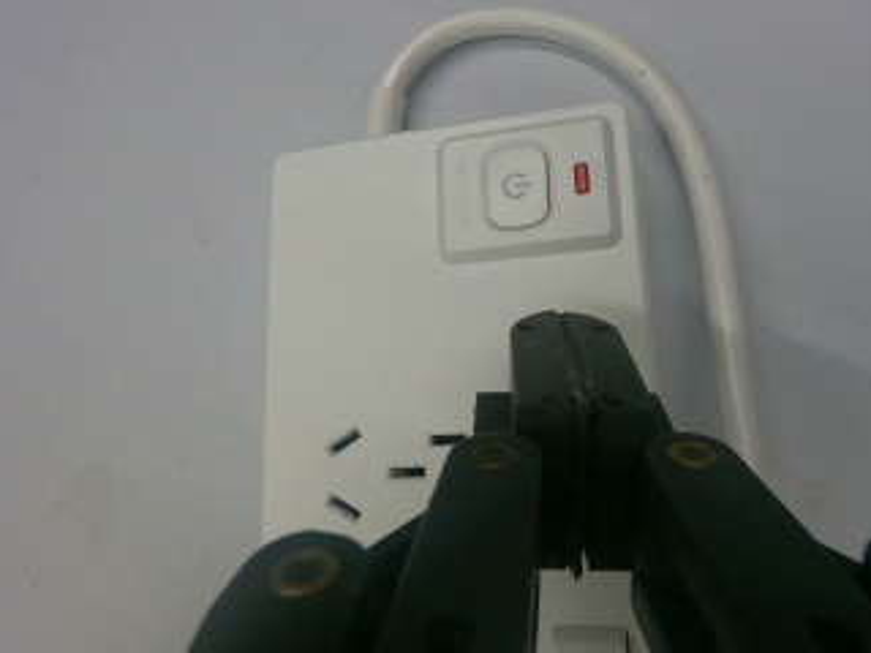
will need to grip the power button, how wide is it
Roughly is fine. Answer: about 13 mm
